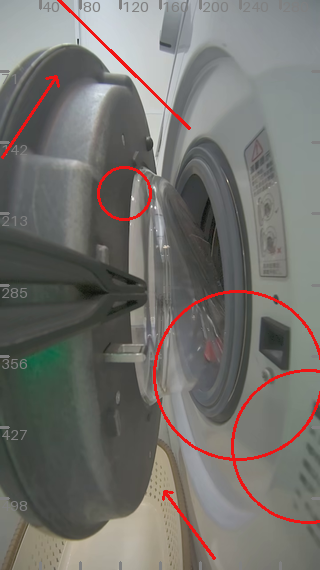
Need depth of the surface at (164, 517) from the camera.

28.9cm

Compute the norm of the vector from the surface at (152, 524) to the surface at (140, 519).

4.8cm

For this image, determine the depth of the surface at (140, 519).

34.7cm

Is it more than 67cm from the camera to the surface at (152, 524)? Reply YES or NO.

NO

